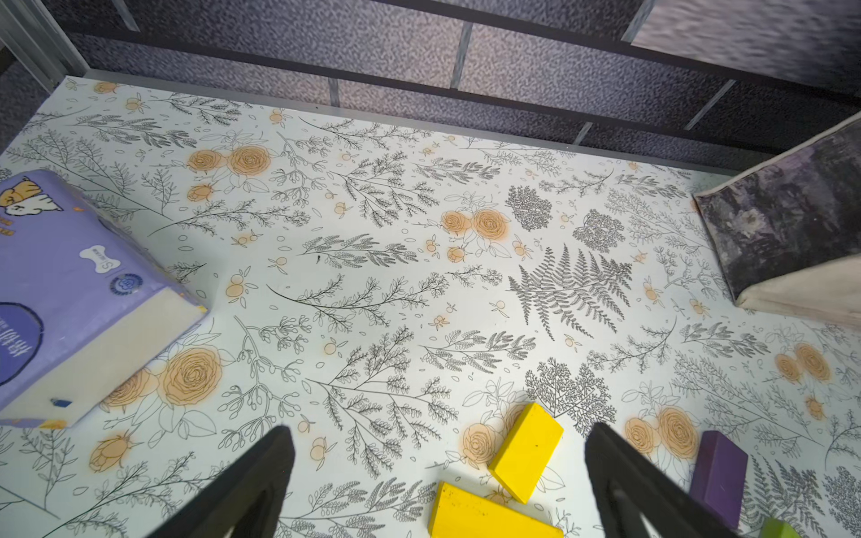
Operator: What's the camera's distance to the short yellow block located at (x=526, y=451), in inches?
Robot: 9.0in
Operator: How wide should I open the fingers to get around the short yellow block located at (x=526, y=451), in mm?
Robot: 35mm
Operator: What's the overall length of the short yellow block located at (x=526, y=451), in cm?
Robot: 6.2cm
